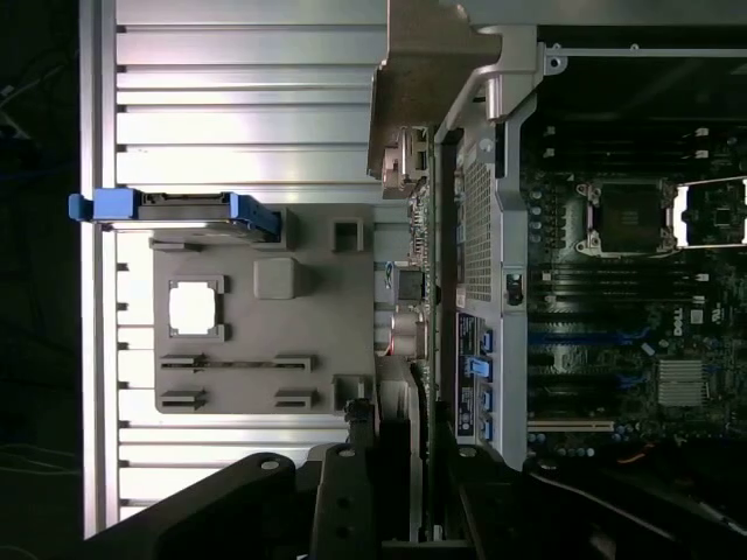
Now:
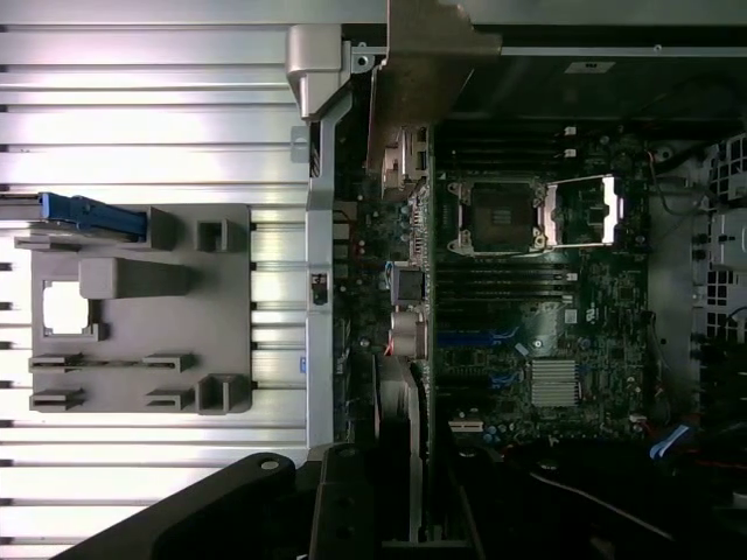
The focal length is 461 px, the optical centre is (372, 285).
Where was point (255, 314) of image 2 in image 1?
[376, 314]
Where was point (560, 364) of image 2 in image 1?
[687, 364]
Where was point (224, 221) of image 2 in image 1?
[360, 221]
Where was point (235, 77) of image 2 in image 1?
[358, 77]
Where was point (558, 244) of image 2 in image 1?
[687, 245]
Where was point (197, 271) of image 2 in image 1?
[321, 271]
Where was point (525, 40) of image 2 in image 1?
[718, 41]
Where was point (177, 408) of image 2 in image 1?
[305, 409]
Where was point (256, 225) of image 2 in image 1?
[376, 226]
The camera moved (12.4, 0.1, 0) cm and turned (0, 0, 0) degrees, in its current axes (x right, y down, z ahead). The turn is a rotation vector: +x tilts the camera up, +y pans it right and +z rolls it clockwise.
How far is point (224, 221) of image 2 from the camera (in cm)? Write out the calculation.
Match in image 1: (360, 221)
Lens distortion: small
Without the rotation = (360, 221) rotated by (0, 0, 0) degrees = (360, 221)
Shift in x = 360 - 224 = 136 px
Pixels from centre = 360 - 372 = -12 px
Depth = (focal length * move right - pixels from centre * move ahead) / shift = (461 * 12.4 - (-12) * 0) / 136 = (5716.4 - 0) / 136 = 5716.4 / 136 = 42.0 cm
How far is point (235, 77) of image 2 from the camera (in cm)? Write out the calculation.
Match in image 1: (358, 77)
Lens distortion: small
Without the rotation = (358, 77) rotated by (0, 0, 0) degrees = (358, 77)
Shift in x = 358 - 235 = 123 px
Pixels from centre = 358 - 372 = -14 px
Depth = (focal length * move right - pixels from centre * move ahead) / shift = (461 * 12.4 - (-14) * 0) / 123 = (5716.4 - 0) / 123 = 5716.4 / 123 = 46.5 cm
